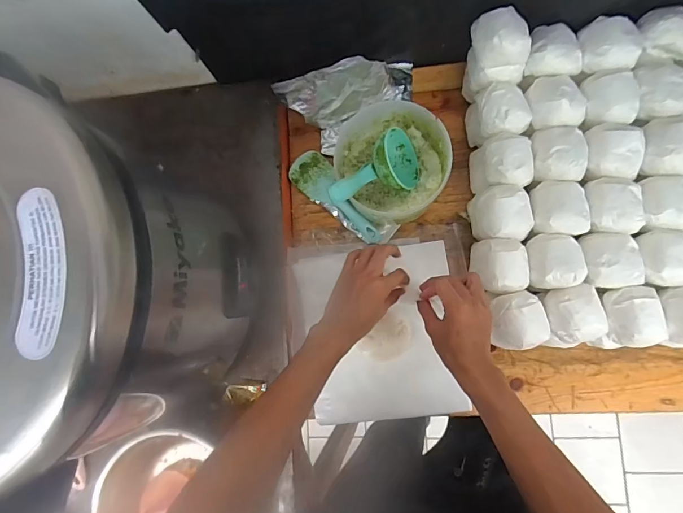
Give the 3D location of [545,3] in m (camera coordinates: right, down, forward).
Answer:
(0.285, -0.352, 0.551)

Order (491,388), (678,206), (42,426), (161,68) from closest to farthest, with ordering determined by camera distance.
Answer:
(42,426) < (491,388) < (678,206) < (161,68)

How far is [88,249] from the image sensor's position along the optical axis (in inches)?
11.85

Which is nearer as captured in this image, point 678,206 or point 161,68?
point 678,206

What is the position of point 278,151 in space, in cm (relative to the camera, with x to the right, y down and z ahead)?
(-10.5, -17.5, 66.1)

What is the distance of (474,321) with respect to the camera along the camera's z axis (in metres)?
0.489

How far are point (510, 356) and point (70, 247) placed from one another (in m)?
0.597

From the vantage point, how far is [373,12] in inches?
22.20

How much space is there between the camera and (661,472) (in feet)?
3.865

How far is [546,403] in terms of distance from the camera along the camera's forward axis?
609mm

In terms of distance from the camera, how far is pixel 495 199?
0.562m

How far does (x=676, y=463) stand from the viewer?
117.2 cm

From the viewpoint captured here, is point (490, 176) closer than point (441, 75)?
Yes

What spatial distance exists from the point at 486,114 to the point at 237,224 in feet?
1.388

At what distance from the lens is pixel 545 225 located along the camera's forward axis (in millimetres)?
569

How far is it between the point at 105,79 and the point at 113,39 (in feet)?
0.382

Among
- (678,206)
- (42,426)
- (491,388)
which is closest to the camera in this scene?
(42,426)

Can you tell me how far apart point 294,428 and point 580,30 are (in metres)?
0.685

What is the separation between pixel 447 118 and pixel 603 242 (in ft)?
1.023

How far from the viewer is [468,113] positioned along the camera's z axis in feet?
2.130

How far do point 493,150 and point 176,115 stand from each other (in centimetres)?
53.1

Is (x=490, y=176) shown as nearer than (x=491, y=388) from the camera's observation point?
No

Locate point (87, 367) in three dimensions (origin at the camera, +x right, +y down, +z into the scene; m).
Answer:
(-0.194, 0.085, 0.302)
